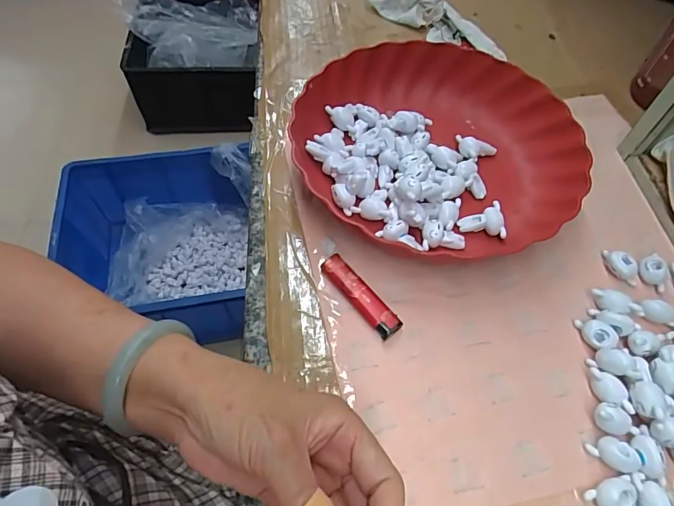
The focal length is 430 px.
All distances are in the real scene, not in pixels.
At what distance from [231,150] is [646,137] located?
883 mm

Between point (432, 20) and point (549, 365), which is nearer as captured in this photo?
point (549, 365)

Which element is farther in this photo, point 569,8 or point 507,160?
point 569,8

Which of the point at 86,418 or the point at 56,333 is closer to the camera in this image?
the point at 56,333

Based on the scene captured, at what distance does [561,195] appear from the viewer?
0.361 metres

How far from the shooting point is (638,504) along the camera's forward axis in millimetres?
260

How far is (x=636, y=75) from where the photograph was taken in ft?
1.615

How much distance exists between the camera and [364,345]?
1.025 ft

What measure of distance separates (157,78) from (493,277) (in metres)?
1.314

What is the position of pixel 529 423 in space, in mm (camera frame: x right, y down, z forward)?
(128, 114, 290)

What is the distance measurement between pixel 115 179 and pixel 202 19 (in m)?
0.750

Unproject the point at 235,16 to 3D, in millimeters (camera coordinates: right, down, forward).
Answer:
(-363, -848, 1559)

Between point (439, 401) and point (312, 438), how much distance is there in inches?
4.51

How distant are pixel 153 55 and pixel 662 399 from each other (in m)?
1.472

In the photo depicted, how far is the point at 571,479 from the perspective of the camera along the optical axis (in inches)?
10.75

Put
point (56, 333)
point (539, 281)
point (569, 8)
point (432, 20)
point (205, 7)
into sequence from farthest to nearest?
1. point (205, 7)
2. point (569, 8)
3. point (432, 20)
4. point (539, 281)
5. point (56, 333)

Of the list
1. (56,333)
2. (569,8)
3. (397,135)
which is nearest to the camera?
(56,333)

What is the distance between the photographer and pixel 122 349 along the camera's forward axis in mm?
241

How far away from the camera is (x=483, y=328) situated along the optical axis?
327 millimetres

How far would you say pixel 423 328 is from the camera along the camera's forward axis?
12.76 inches

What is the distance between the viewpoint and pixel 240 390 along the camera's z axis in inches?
8.62

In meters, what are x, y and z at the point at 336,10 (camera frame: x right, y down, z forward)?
(0.000, -0.314, 0.563)

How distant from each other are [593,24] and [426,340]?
0.527m
